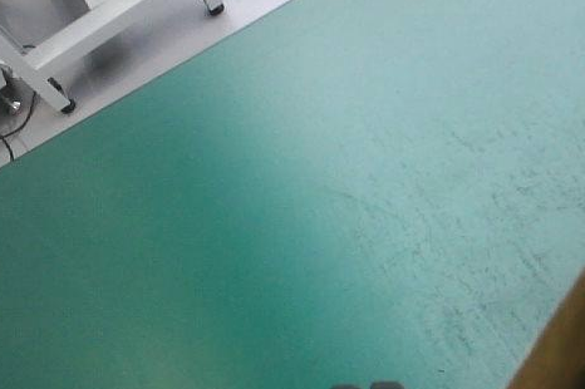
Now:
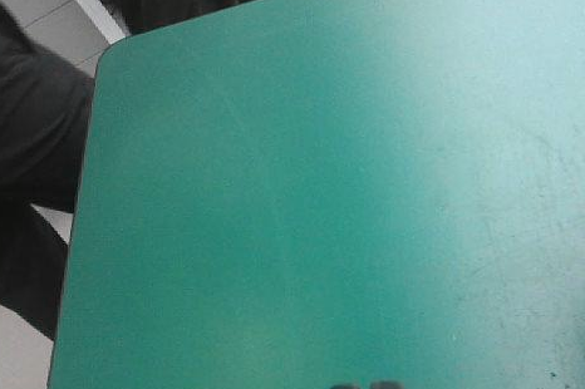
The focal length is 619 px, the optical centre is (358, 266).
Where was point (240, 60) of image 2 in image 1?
[48, 197]
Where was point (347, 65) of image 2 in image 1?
[152, 175]
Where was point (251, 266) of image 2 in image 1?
out of view
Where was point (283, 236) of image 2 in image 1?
[131, 357]
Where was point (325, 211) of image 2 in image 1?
[167, 320]
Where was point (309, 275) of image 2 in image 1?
[166, 388]
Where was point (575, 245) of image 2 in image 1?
[397, 281]
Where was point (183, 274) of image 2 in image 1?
out of view
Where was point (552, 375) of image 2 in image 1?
out of view
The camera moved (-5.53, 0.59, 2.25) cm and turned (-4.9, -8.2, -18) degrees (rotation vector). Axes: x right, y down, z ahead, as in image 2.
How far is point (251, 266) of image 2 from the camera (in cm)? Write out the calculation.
In image 1: out of view, so can't triangulate
Estimated depth ≈ 49.3 cm
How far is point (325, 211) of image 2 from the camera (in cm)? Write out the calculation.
In image 1: (167, 320)
Lens distortion: small
Without the rotation = (167, 320) rotated by (4.9, 8.2, 18) degrees = (260, 221)
Disparity in x = 260 - 325 = -65 px
Pixels from centre = 260 - 358 = -98 px
Depth = (focal length · move right - pixels from centre · move ahead) / disparity = (619 · (-5.53) - (-98) · 2.25) / (-65) = (-3423.07 - (-220.5)) / (-65) = -3202.57 / (-65) = 49.3 cm
